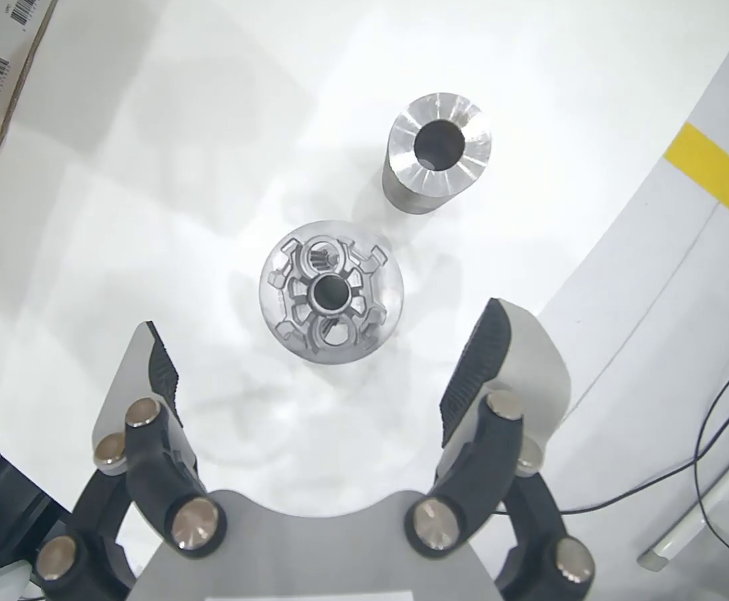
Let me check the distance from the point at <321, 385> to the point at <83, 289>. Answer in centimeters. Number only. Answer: 16.5
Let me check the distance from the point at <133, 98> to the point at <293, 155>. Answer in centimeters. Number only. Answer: 10.5
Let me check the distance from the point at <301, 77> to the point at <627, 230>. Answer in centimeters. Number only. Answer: 80.5
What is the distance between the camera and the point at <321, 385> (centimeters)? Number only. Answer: 19.5
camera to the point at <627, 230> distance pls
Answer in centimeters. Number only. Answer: 70.7
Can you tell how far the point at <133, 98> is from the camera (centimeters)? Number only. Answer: 16.9
